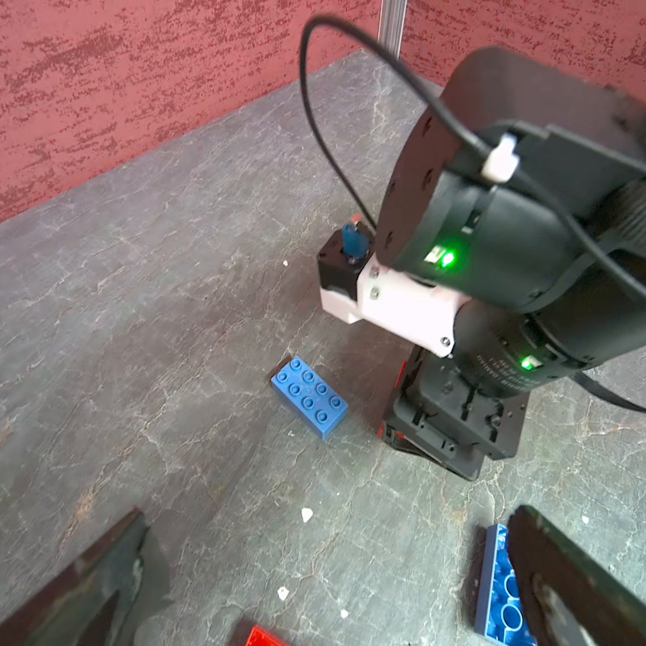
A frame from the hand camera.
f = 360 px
Question: How long is it, the studs-up blue brick at x=303, y=388? Reply in plain English.
Answer: It comes to about 65 mm.

Question: How wide must the gripper open to fit around the studs-up blue brick at x=303, y=388? Reply in plain English.
Answer: Maybe 32 mm.

Question: Range to the studs-up blue brick at x=303, y=388? Reply in plain English.
Answer: Maybe 310 mm.

